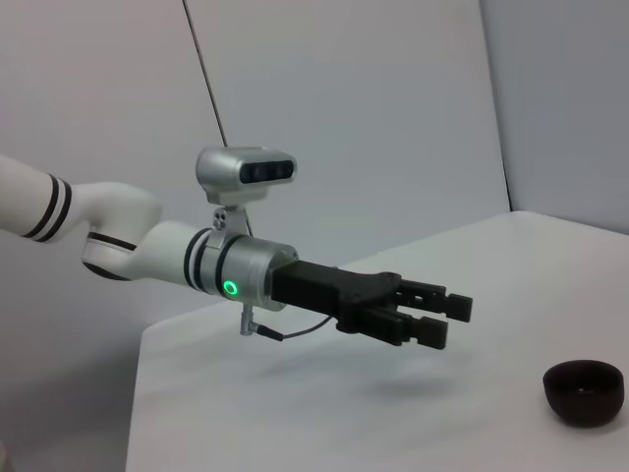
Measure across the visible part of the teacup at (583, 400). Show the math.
True size ≈ 4.9 cm
Edges: (583, 360), (583, 428)
Size in the image = 428 - 360 = 68 px
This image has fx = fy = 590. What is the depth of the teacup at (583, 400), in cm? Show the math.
Distance from the camera = focal length × true size / size in the image = 590 × 4.9 / 68 = 42.5 cm
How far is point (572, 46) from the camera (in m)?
0.712
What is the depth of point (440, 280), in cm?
72.3
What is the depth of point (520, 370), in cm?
49.4
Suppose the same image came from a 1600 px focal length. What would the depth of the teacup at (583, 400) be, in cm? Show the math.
Distance from the camera = focal length × true size / size in the image = 1600 × 4.9 / 68 = 115.3 cm
